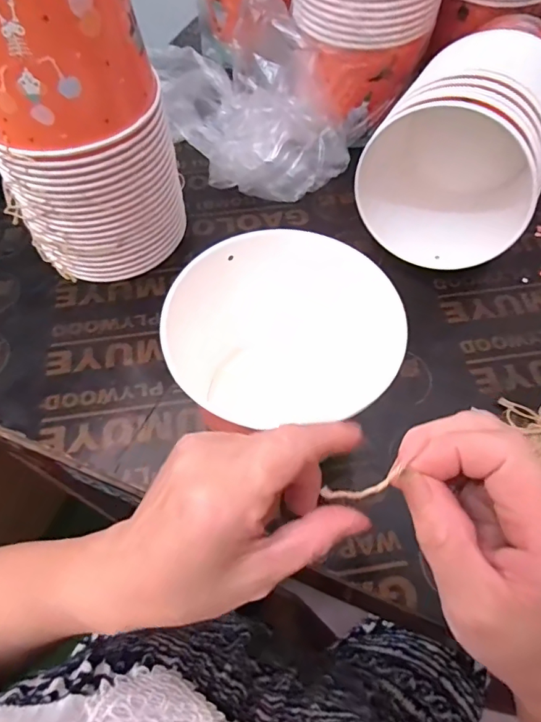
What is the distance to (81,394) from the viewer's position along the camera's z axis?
443 millimetres

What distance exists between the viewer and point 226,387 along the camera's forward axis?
0.304 m

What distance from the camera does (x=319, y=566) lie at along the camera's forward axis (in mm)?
367

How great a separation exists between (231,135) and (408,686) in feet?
2.077

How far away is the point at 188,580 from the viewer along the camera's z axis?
0.197 metres

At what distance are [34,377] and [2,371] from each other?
0.038 m

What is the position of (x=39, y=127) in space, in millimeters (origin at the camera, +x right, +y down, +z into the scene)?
(-182, -184, 368)

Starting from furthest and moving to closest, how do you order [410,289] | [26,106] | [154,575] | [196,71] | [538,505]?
[196,71]
[410,289]
[26,106]
[154,575]
[538,505]

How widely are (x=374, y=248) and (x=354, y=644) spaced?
46.9 cm

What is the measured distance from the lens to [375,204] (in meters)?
0.536

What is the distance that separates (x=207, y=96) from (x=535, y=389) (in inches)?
21.25

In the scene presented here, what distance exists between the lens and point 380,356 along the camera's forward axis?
0.308 meters

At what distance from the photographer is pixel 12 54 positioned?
0.325m

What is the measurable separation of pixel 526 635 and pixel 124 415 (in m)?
0.346

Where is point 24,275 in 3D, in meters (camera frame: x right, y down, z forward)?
(-0.270, -0.094, 0.513)

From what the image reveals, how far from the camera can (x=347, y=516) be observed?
0.218m

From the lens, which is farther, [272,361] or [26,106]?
[26,106]

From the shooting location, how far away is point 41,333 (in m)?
0.472

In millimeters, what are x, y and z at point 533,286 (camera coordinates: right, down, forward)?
(284, -81, 510)

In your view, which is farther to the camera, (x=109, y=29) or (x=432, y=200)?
(x=432, y=200)

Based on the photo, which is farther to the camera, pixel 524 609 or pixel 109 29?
pixel 109 29

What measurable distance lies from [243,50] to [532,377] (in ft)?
1.683

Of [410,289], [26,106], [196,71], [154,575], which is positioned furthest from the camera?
[196,71]
